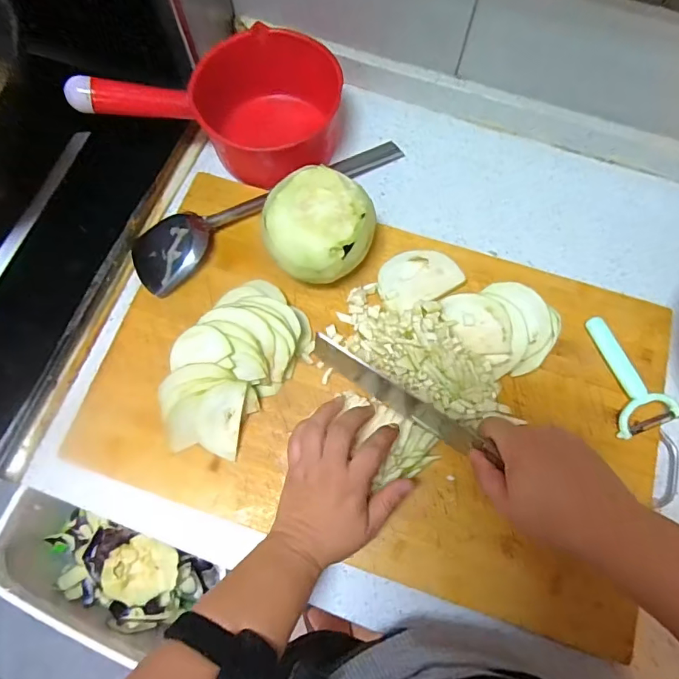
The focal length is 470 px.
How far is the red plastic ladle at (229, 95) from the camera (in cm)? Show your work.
Edge pixels: (73, 76), (293, 170)
True size ≈ 27.5 cm
Apparent size = √((293 - 73)² + (170 - 76)²) = 239 px
Distance from the camera = focal length · true size / apparent size = 470 · 27.5 / 239 = 54.1 cm
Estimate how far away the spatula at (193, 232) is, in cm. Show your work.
Edge pixels: (145, 288), (392, 141)
True size ≈ 33.7 cm
Apparent size = √((392 - 145)² + (288 - 141)²) = 287 px
Distance from the camera = focal length · true size / apparent size = 470 · 33.7 / 287 = 55.2 cm
